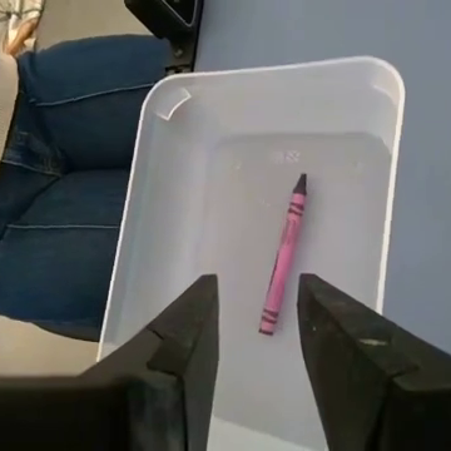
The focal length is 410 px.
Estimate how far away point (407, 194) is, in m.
0.208
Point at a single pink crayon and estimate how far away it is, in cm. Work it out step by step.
Location: (281, 256)
Edge pixels: (265, 334), (305, 176)
Apparent size = √((305 - 265)² + (334 - 176)²) = 163 px
Real size ≈ 8.9 cm
Distance = focal length · real size / apparent size = 410 · 8.9 / 163 = 22.4 cm
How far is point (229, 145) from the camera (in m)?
0.253
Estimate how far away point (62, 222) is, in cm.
44.4
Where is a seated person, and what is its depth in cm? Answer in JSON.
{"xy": [11, 214], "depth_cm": 46.5}
